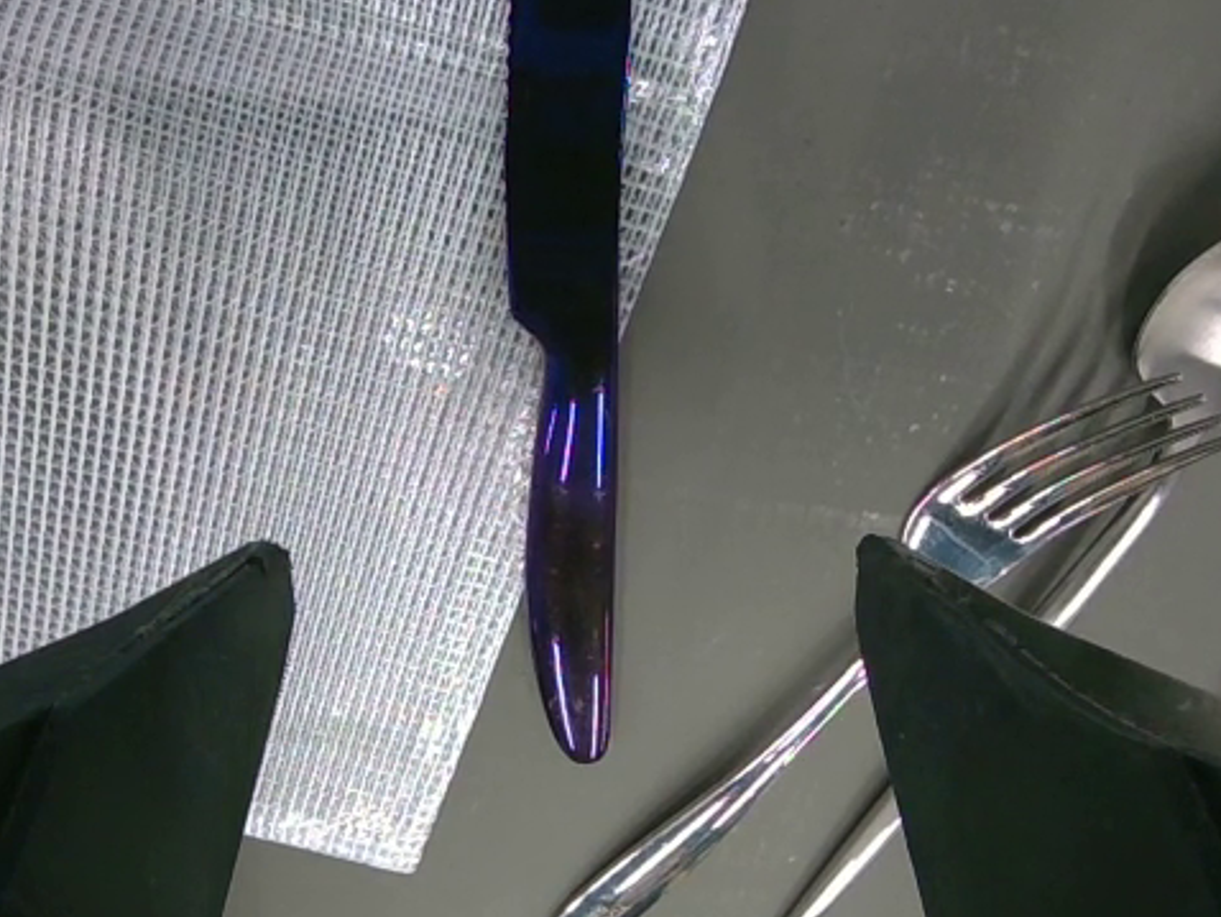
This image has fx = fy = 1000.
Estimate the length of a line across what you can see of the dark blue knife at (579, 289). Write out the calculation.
Actual span ≈ 1.8 cm
Opposite edges: (512, 288), (617, 291)
Span in the image = √((617 − 512)² + (291 − 288)²) = 105 px
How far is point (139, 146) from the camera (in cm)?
16.4
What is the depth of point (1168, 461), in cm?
18.4
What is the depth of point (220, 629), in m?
0.120
